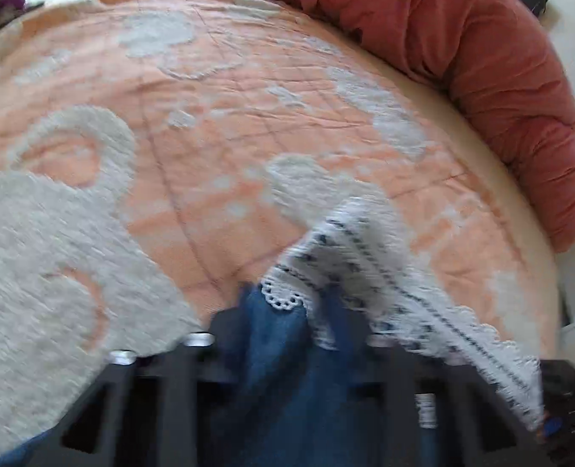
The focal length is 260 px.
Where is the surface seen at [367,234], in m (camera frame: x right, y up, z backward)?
(0.035, -0.001, -0.111)

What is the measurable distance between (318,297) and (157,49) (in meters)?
0.259

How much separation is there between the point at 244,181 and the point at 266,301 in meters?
0.074

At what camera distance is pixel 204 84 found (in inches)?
6.90

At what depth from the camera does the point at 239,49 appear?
22.1cm

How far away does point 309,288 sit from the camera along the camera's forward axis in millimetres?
105

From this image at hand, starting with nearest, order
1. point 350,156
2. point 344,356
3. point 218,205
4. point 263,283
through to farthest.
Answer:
point 344,356 < point 263,283 < point 218,205 < point 350,156

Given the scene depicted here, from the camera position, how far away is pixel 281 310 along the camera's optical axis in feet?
0.320

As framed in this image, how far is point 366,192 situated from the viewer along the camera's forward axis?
0.171m

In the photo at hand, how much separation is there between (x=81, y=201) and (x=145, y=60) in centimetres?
15.4

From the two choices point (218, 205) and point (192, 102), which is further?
point (192, 102)

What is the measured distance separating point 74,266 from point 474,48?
1.796ft

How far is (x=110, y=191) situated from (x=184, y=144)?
2.14 inches

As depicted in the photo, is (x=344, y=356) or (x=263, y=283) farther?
(x=263, y=283)

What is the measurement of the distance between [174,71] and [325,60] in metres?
0.192

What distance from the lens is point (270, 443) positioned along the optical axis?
7.5cm

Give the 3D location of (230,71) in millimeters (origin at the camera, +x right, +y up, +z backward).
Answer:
(-51, 143, -195)

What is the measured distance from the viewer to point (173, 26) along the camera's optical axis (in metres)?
0.211

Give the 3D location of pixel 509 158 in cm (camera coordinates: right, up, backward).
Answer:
(44.9, 14.9, -36.7)

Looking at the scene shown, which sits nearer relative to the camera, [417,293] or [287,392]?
[287,392]

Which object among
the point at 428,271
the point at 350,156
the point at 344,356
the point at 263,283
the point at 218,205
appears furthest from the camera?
the point at 350,156

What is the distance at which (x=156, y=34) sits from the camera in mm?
195

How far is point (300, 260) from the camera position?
10.4 centimetres
